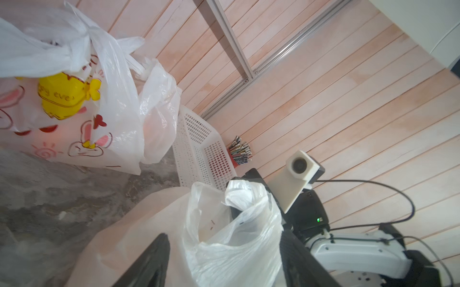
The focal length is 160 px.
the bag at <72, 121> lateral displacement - left by 22 cm
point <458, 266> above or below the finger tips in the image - below
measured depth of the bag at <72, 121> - 23 cm
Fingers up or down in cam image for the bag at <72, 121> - up
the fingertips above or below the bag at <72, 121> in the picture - below
